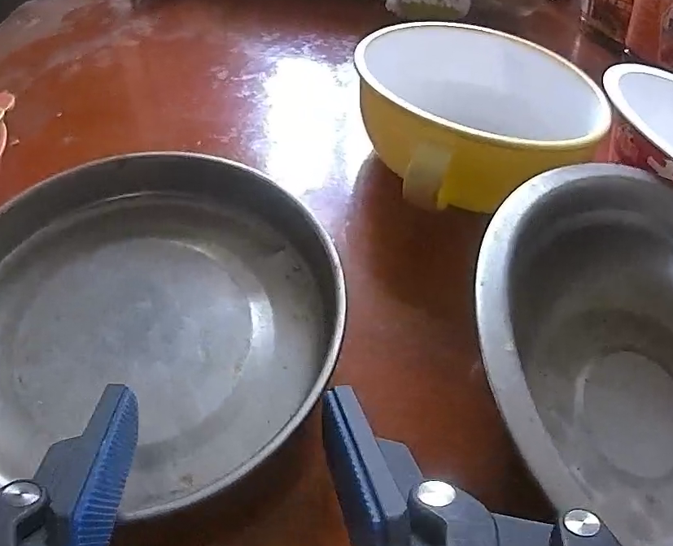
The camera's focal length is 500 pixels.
Q1. Estimate, in the real 3D scene, the distance from the spot at pixel [626, 196] to the spot at pixel [434, 298]. A rough figure will do. Reply in plain English.
A1. My estimate is 0.08 m.

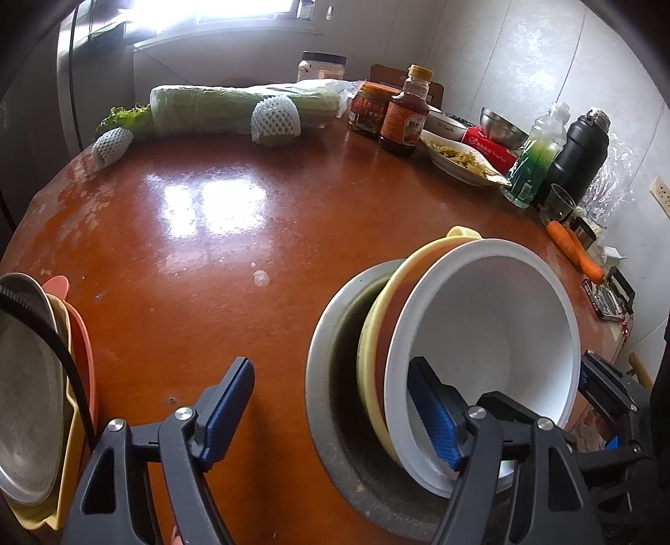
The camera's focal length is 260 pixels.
Q2. Estimate, in the real 3D scene, the distance from the spot at pixel [203, 115] to the spot at pixel [323, 381]. A rough figure will do. Reply in plain English.
A2. My estimate is 0.37 m.

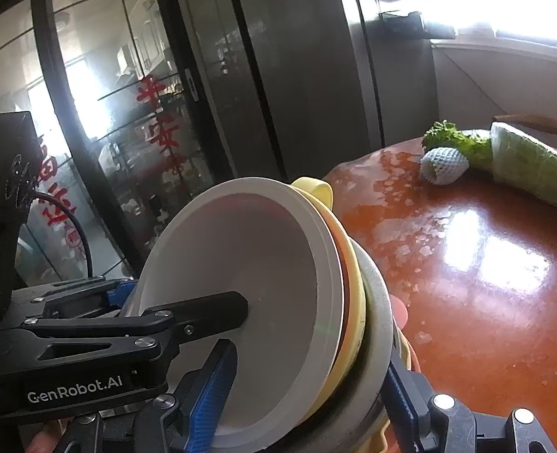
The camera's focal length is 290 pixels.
Q3. Estimate, in the real 3D scene, the distance from the spot at pixel [313, 365] to the spot at pixel [335, 40]. A rough figure will do. Reply in plain English.
A3. My estimate is 0.90 m.

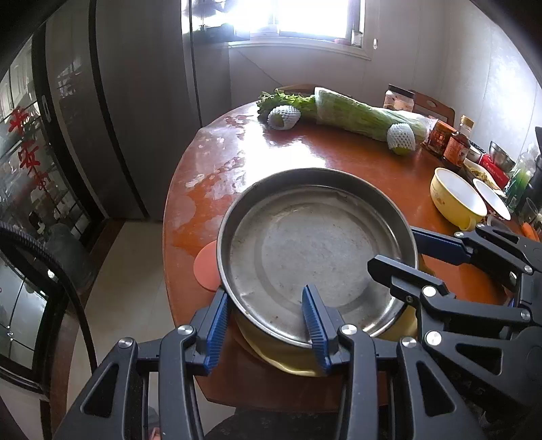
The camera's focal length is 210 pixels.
Q4. Estimate, in the real 3D scene, the distance from the spot at pixel [161, 191] to the spot at pixel [198, 344]. A rough figure will do. Reply in plain English.
A4. My estimate is 1.14 m.

